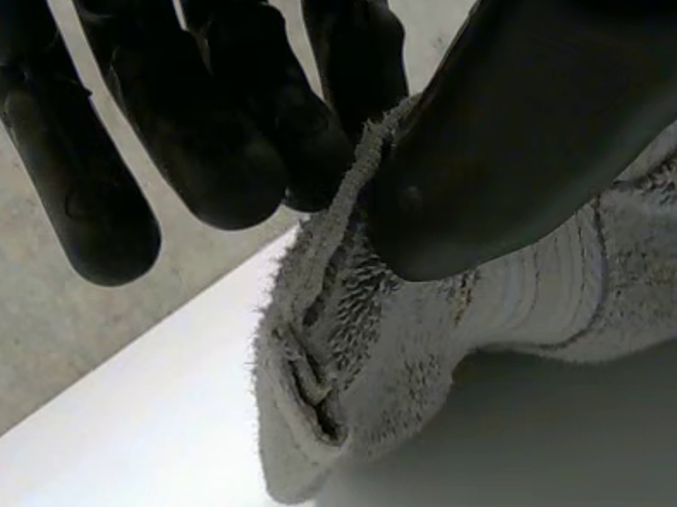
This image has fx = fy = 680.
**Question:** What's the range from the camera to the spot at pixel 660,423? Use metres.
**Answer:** around 0.279 m

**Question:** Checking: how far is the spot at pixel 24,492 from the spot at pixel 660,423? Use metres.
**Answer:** around 0.457 m

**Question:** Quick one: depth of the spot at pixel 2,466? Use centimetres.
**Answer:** around 57.3 cm

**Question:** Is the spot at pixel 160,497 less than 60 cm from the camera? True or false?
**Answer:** true

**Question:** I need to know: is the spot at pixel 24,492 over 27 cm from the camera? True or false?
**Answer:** true

